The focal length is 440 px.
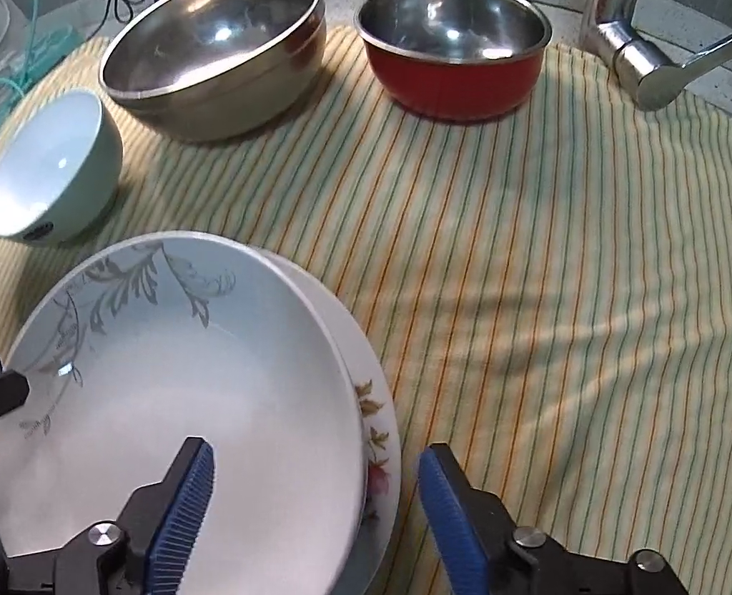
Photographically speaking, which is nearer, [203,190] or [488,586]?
[488,586]

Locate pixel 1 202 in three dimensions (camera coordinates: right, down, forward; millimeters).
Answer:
(-241, -72, 218)

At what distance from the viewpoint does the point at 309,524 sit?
5.53 inches

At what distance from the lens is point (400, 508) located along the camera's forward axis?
0.560 feet

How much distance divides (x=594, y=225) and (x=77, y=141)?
0.322 m

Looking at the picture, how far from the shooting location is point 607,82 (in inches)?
9.89

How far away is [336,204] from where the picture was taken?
0.746 ft

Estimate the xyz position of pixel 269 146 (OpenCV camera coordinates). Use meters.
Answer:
(-0.056, -0.093, 0.253)

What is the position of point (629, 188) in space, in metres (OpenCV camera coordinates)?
(0.154, -0.066, 0.218)

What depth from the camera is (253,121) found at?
0.762 feet

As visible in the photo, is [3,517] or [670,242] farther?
[670,242]

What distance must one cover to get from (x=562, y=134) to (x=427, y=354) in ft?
0.523

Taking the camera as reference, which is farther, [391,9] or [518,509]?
[391,9]

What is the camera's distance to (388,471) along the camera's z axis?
15.1 centimetres

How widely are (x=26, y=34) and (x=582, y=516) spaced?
0.908 meters

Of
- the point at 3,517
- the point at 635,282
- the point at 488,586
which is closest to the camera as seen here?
the point at 488,586

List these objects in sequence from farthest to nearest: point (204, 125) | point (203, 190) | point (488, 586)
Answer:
point (203, 190) > point (204, 125) > point (488, 586)

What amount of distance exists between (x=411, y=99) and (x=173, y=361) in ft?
0.604

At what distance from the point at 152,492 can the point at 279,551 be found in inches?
3.35

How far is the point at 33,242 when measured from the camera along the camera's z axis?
0.212 meters

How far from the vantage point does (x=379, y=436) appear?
0.157m

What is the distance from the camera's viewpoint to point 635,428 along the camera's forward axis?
0.171m

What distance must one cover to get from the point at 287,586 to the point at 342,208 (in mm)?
177
